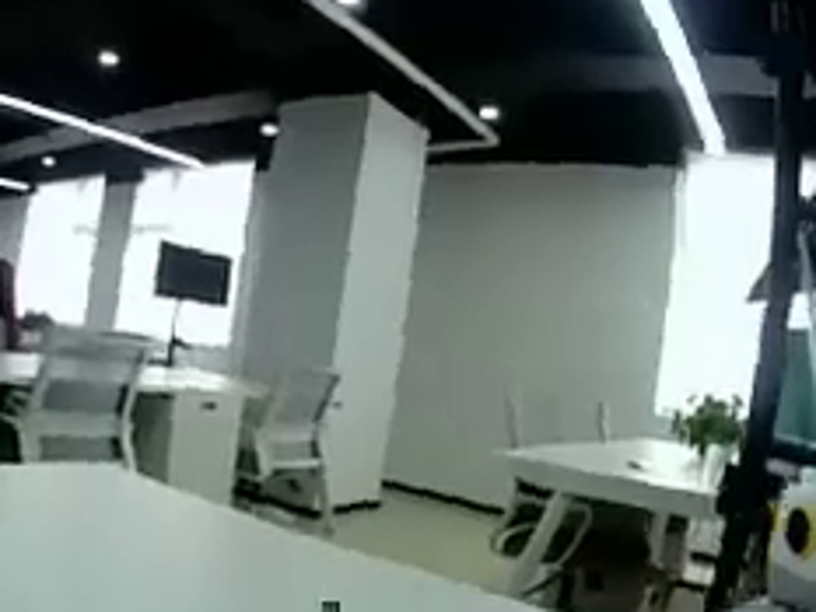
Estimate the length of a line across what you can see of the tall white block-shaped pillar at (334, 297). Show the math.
Physical size ≈ 98.3 cm
Endpoints: (250, 287), (402, 306)
Size in the image = √((402 - 250)² + (306 - 287)²) = 153 px
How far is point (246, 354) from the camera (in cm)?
476.4
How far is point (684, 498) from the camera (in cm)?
181.6
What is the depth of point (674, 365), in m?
4.54
